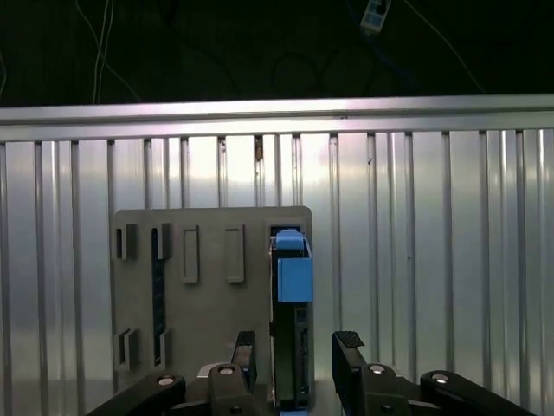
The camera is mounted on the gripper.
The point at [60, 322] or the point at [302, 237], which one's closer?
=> It looks like the point at [302, 237] is nearer.
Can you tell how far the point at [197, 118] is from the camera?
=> I'd estimate 37.4 centimetres.
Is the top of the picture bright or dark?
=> Very dark
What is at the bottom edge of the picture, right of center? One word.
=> Gripper
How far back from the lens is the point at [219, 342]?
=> Depth: 35.8 centimetres.
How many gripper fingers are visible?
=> Two
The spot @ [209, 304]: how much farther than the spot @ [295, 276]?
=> Roughly 15.1 centimetres.
